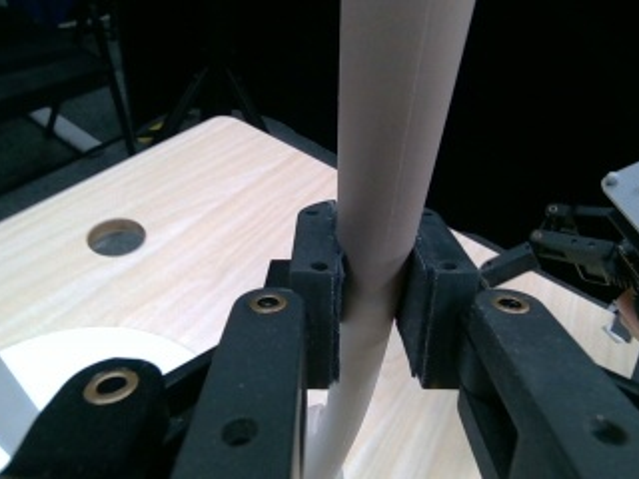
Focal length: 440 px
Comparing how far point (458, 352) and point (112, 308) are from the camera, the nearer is point (458, 352).
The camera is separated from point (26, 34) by 108.4cm.
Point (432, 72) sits 6.3cm from the camera.
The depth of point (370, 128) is 6.9cm.
